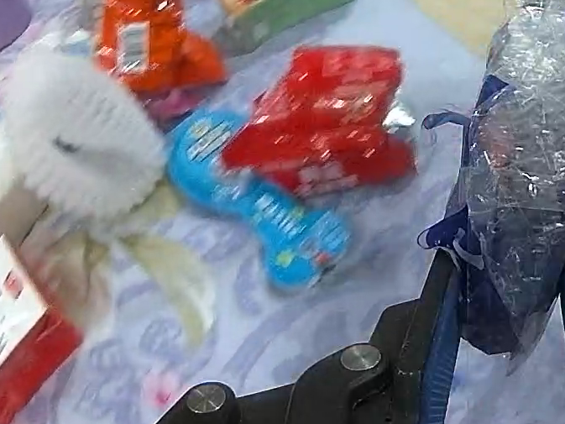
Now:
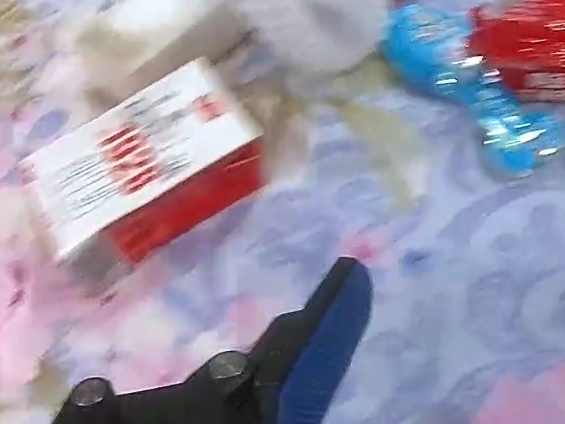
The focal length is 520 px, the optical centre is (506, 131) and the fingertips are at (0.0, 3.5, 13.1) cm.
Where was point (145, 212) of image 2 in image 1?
out of view
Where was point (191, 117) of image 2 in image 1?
[4, 296]
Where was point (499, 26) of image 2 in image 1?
[246, 132]
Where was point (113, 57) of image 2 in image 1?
out of view
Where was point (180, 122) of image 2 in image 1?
out of view
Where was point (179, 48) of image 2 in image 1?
out of view
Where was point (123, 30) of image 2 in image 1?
out of view
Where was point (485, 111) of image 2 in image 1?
[264, 222]
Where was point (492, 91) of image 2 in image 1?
[267, 197]
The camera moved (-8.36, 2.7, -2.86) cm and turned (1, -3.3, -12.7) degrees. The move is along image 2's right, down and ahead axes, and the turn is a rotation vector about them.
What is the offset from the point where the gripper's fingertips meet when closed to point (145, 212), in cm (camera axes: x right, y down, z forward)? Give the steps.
Match in image 1: out of view, so can't triangulate
Depth ≈ 13.5 cm
Right of the camera ≈ -11.5 cm
Down from the camera ≈ 2.6 cm
Offset = (right, down, depth) − fingertips = (-11.5, 2.6, 13.5) − (0.0, 3.5, 13.1) = (-11.5, -0.9, 0.4) cm
Between the fingers? no
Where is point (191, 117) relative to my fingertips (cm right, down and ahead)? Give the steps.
Match in image 1: (4, 296)
Lens distortion: too large to triangulate
Depth ≈ 15.6 cm
Right of the camera ≈ -10.9 cm
Down from the camera ≈ -0.5 cm
Offset = (right, down, depth) − fingertips = (-10.9, -0.5, 15.6) − (0.0, 3.5, 13.1) = (-10.9, -4.0, 2.5) cm
Between the fingers? no
